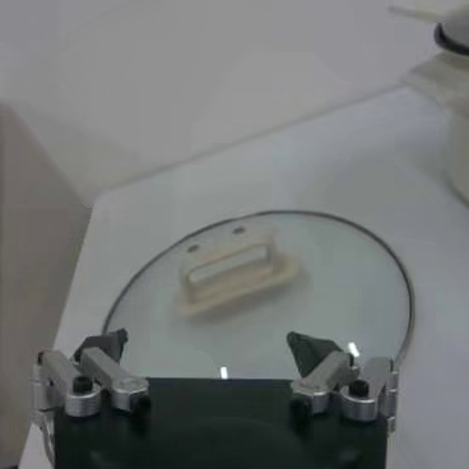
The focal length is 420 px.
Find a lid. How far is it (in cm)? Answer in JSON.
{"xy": [272, 274], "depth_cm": 35.6}
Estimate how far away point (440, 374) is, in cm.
27.8
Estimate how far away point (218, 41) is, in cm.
59.8
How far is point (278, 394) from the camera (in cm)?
15.5
